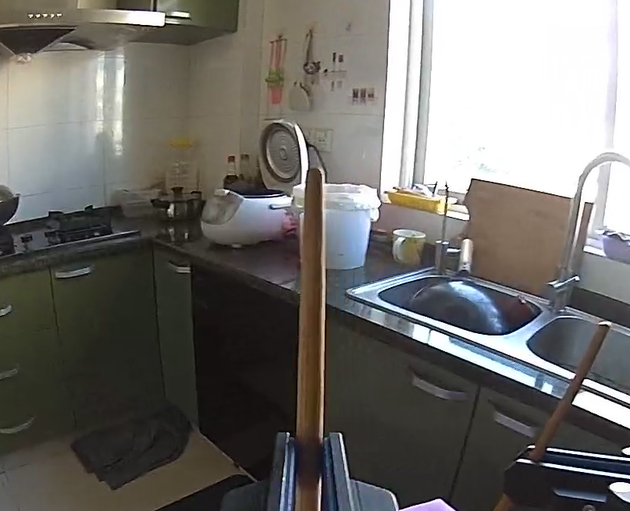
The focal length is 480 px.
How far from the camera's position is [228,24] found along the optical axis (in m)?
1.90

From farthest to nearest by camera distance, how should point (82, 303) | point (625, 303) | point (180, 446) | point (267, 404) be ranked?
1. point (180, 446)
2. point (82, 303)
3. point (267, 404)
4. point (625, 303)

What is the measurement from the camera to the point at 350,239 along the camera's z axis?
1.33 m

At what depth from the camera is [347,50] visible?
5.393 ft

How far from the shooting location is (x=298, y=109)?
6.062 feet

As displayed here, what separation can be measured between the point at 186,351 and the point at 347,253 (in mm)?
709

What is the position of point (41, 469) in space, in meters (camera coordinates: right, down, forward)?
(-1.042, 0.771, 1.470)

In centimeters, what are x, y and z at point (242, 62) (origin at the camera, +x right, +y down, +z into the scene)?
(-30.6, -85.2, 196.3)

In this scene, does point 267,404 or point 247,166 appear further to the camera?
point 247,166

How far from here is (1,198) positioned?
143.2cm

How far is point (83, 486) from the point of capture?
143.0 centimetres

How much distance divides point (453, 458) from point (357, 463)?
0.30 meters

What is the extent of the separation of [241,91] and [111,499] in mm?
1690

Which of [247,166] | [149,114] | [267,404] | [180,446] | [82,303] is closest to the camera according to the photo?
[267,404]

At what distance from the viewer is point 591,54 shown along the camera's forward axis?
1158 millimetres

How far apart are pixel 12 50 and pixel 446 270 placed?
1730 mm

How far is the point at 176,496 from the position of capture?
4.695 feet

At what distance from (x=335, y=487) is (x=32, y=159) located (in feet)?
7.03

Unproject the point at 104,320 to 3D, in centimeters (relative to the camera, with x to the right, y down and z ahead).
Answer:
(-76.7, 21.7, 162.1)

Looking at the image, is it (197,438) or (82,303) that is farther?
(197,438)

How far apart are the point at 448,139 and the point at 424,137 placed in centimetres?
9.6

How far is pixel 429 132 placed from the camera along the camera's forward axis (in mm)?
1625
